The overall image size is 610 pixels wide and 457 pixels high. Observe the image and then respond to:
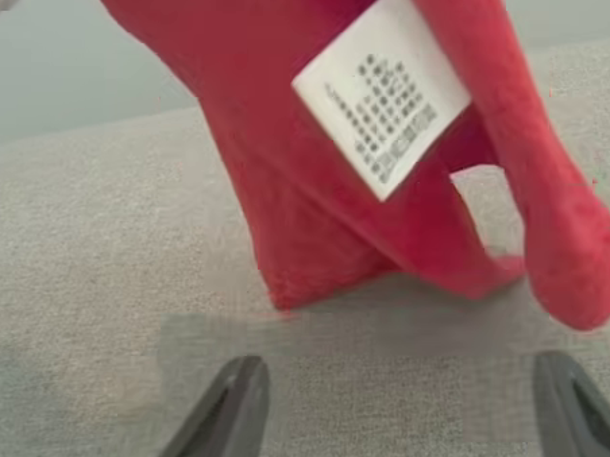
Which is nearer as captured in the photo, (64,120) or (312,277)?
(312,277)

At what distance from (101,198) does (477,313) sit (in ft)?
0.77

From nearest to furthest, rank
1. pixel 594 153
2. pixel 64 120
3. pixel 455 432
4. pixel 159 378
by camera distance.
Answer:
pixel 455 432 → pixel 159 378 → pixel 594 153 → pixel 64 120

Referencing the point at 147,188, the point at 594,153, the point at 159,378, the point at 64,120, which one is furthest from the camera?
the point at 64,120

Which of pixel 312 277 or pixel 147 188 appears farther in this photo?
pixel 147 188

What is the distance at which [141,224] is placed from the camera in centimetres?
34.8

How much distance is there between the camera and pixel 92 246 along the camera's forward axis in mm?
340

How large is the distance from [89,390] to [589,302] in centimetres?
18.3

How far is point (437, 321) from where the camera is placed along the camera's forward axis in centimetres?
23.5

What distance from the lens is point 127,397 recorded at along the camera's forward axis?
246 mm

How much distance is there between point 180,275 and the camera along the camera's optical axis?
29.8cm

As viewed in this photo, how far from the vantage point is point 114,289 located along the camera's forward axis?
30.4cm

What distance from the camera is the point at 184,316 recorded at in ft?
0.90

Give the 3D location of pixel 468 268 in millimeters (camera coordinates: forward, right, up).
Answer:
(221, 55, -14)

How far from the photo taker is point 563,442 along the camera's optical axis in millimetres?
84

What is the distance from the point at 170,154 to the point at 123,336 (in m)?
0.17

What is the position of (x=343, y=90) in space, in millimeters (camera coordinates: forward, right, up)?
(128, 7, 25)

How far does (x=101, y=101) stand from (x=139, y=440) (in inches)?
26.73

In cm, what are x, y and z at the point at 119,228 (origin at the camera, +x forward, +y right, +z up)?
(34.8, -9.2, -0.1)

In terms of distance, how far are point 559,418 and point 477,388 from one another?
126 millimetres

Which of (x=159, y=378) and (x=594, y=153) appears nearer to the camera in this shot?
(x=159, y=378)

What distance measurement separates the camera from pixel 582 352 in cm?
20.9

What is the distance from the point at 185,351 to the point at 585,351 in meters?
0.15
